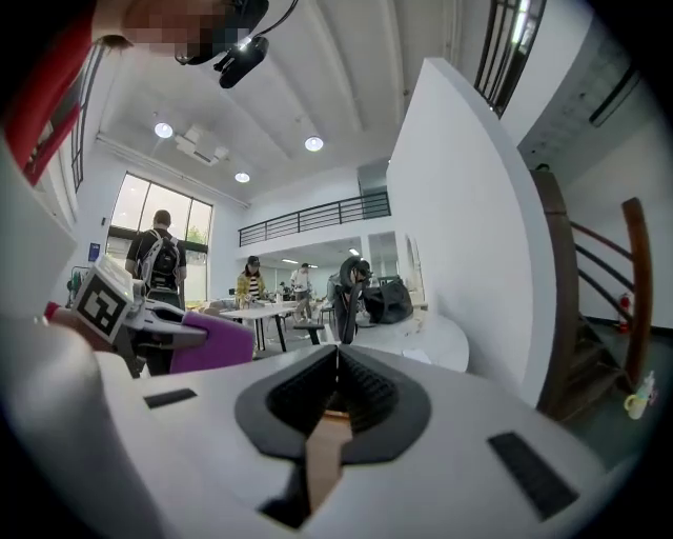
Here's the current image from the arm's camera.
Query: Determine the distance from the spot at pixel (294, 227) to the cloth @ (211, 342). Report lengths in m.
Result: They're about 5.20 metres apart.
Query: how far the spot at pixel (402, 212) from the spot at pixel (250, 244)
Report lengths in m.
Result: roughly 5.42 metres
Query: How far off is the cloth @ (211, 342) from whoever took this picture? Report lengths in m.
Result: Roughly 0.20 metres from the viewpoint.
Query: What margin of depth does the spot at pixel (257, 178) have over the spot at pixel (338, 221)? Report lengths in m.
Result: The spot at pixel (257, 178) sits 1.02 metres further back.
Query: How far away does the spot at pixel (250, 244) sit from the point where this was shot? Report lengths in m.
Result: 5.58 metres from the camera.
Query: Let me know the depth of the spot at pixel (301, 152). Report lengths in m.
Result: Close to 4.83 metres.
